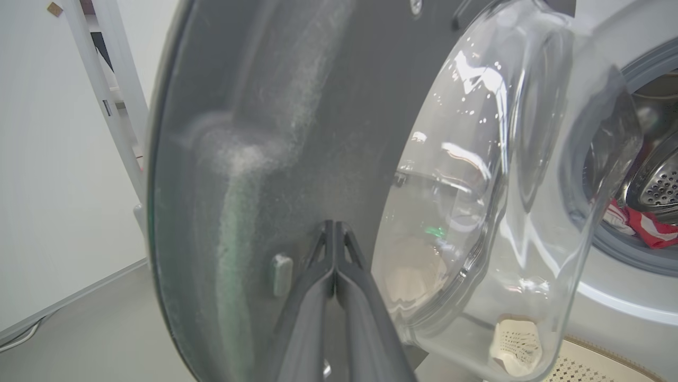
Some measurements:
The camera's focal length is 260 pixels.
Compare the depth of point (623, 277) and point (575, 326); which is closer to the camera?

Looks like point (623, 277).

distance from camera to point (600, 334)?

That's 391 mm.

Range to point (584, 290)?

Depth: 383 mm.

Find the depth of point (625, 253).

Depth: 346 mm.

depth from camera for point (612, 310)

That's 370 mm.

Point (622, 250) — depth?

346 mm, roughly.

